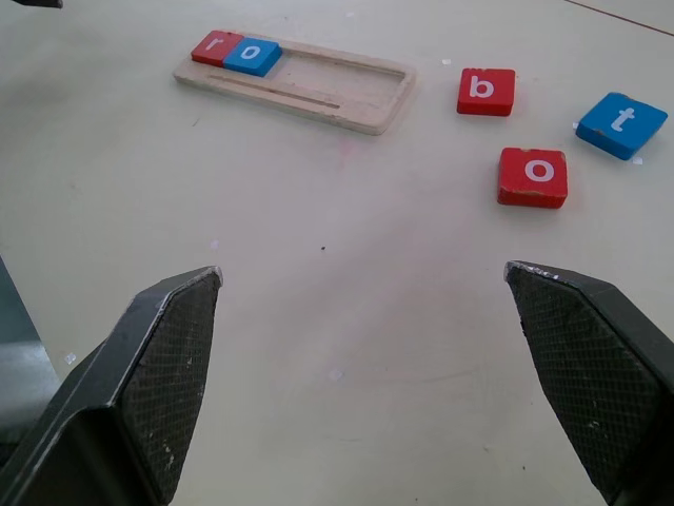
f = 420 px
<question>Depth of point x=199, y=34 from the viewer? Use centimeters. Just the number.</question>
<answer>33.9</answer>
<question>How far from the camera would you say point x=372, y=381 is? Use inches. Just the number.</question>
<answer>6.7</answer>
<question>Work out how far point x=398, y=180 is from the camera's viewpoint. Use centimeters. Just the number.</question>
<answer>22.6</answer>
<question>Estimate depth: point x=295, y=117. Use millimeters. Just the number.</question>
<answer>268</answer>
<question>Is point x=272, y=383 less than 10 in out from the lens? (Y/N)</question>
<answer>Y</answer>
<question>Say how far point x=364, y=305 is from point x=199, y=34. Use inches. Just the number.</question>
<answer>11.1</answer>
